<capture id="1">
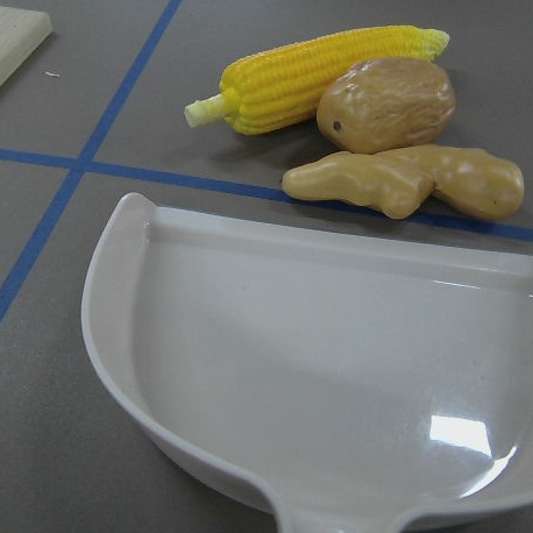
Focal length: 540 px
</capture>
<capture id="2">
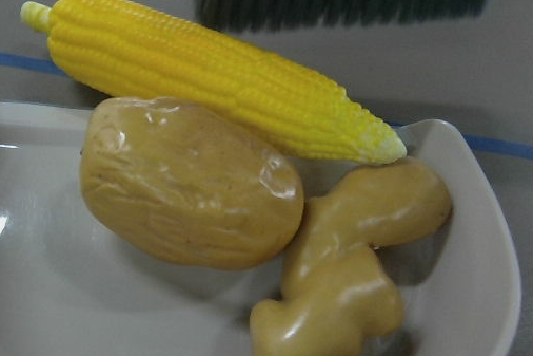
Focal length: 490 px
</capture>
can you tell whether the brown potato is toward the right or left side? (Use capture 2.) Left
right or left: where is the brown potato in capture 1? Right
